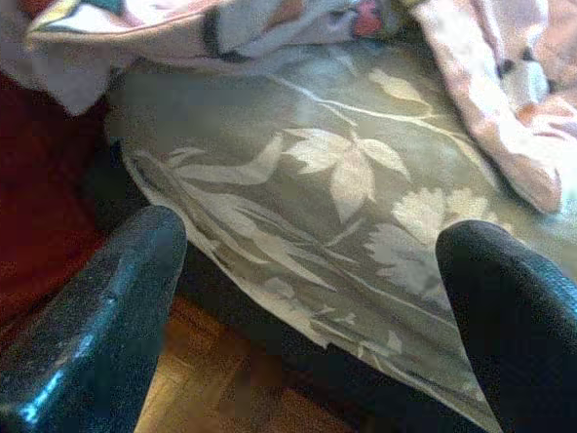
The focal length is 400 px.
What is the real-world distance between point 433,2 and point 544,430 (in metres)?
0.286

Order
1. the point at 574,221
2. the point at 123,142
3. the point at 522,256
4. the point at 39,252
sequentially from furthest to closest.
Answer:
the point at 39,252
the point at 123,142
the point at 574,221
the point at 522,256

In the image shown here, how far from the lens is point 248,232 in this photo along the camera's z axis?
352mm

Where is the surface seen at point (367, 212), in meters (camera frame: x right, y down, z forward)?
(0.055, -0.003, 0.277)

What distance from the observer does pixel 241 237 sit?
359 mm

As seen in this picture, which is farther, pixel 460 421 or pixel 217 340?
pixel 217 340

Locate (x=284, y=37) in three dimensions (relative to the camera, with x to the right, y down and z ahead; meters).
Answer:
(-0.003, -0.114, 0.252)

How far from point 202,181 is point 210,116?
2.41 inches

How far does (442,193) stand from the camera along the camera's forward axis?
0.268 m

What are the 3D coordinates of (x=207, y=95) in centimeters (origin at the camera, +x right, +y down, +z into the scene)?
(-6.0, -8.8, 28.7)

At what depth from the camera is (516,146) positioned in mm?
257

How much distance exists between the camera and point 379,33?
11.88 inches

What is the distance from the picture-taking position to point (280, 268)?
1.207ft

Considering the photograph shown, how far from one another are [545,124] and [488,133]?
0.050 metres

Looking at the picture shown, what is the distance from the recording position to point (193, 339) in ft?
1.912

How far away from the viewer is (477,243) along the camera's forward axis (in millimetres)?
85

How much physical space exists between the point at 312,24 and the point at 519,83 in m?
0.156

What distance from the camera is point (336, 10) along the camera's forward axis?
261 mm

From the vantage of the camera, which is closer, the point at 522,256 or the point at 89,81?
the point at 522,256

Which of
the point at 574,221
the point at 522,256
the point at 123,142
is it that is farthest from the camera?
the point at 123,142

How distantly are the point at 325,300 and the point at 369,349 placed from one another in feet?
0.236

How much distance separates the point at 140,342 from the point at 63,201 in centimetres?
50.6

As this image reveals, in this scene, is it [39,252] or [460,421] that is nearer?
[460,421]
